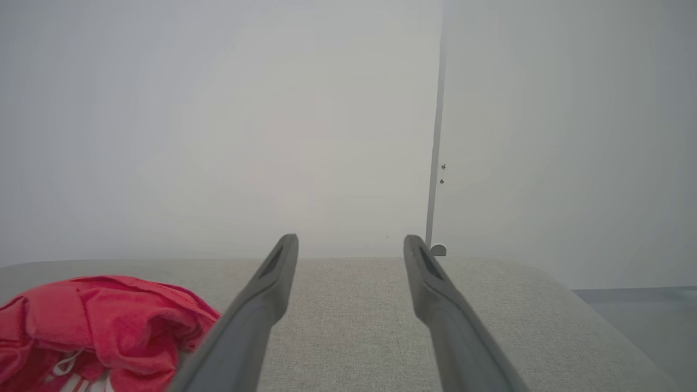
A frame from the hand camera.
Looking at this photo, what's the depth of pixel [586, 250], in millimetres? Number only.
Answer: 746
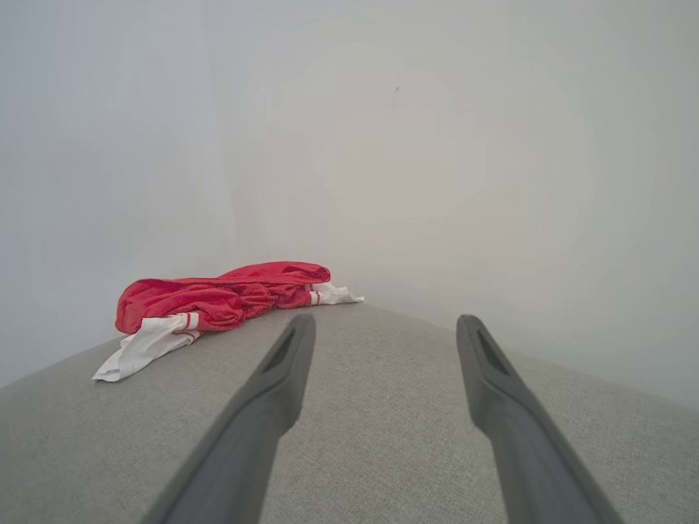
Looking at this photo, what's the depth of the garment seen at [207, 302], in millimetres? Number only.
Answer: 511
